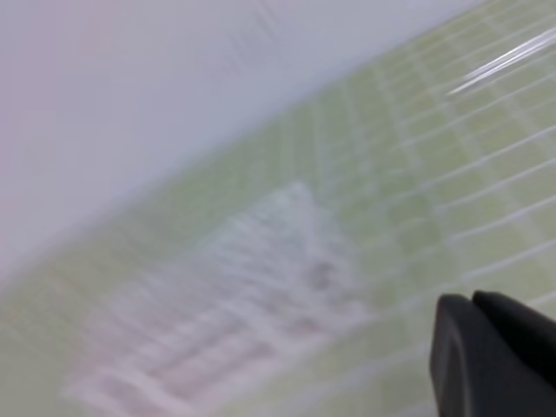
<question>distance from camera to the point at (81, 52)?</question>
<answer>74.9 cm</answer>
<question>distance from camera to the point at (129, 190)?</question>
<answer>87.8 cm</answer>
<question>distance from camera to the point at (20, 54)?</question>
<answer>75.1 cm</answer>
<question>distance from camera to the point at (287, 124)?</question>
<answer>75.3 cm</answer>
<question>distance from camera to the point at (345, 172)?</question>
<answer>55.7 cm</answer>
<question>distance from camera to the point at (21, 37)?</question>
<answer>73.8 cm</answer>
